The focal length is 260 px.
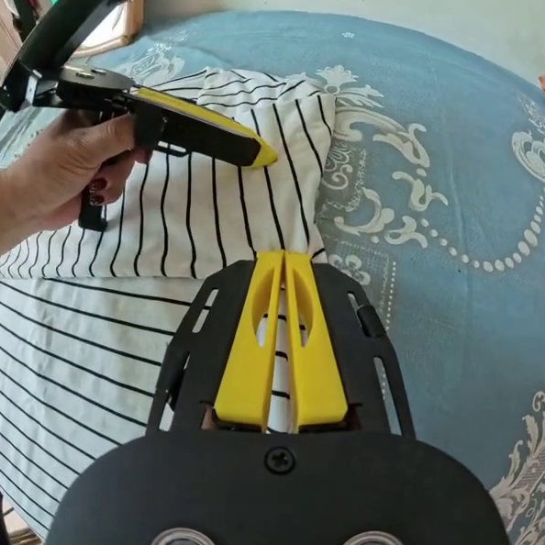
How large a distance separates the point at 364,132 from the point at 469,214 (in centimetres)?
15.3

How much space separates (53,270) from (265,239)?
0.826 ft

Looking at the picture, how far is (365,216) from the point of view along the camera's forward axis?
23.1 centimetres

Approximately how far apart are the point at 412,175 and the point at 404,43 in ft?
1.27

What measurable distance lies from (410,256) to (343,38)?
1.511ft

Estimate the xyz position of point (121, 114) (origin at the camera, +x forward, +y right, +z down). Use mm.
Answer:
(143, -108, -110)

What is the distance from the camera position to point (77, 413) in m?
0.18

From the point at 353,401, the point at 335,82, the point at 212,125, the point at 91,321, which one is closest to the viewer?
the point at 353,401

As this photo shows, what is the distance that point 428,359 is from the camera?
0.18m

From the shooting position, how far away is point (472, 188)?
0.23 metres

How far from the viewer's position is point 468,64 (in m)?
0.33

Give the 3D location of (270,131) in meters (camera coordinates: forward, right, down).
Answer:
(0.272, -0.003, -0.163)

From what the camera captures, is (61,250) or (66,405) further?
(61,250)

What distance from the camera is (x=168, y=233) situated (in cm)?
23.8

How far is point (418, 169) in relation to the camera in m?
0.24

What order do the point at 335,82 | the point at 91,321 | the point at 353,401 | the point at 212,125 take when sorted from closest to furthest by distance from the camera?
the point at 353,401 → the point at 212,125 → the point at 91,321 → the point at 335,82

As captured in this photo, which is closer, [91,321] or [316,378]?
[316,378]

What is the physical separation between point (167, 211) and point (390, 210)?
22.4cm

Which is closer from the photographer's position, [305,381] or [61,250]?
[305,381]

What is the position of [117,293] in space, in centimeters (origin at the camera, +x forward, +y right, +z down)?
(22.0, -14.8, 2.1)

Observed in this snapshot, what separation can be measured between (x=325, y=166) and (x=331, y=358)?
0.762 ft

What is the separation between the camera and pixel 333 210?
23.6cm

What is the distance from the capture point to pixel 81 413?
18.1 cm
